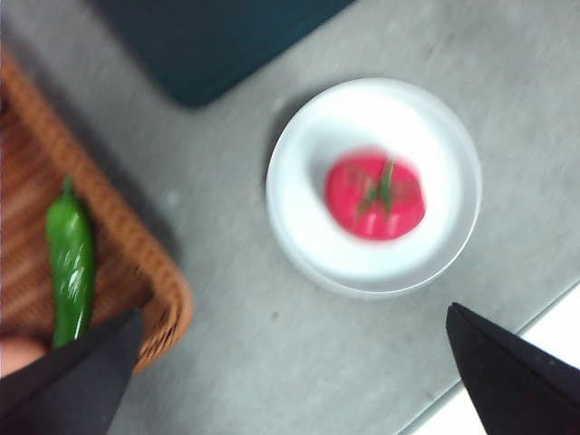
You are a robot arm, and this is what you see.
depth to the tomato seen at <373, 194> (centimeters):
31.9
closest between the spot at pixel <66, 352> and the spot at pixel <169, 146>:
spot at pixel <66, 352>
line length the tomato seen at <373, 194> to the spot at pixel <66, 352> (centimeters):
25.6
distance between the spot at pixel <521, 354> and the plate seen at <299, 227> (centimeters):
28.2
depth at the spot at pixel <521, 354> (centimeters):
9.0
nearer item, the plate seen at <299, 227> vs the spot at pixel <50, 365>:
spot at pixel <50, 365>
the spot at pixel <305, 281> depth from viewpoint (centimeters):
37.1
